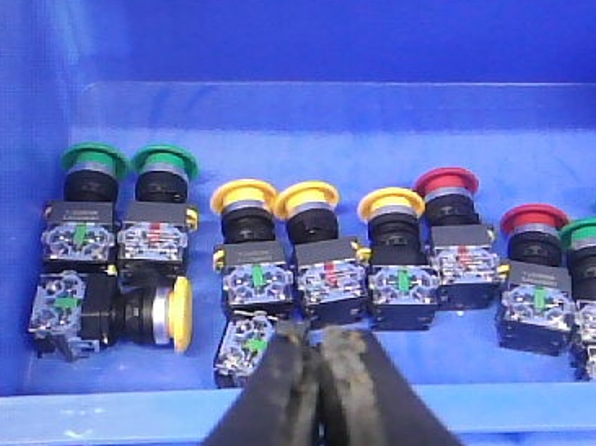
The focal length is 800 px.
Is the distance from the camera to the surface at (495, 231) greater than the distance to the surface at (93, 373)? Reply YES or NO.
YES.

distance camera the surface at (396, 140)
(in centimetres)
51.5 centimeters.

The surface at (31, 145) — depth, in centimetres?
42.0 centimeters.

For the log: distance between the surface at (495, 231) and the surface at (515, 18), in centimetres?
14.2 centimeters.

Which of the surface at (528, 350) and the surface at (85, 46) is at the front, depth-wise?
The surface at (528, 350).

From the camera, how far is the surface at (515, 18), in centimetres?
50.4 centimeters.

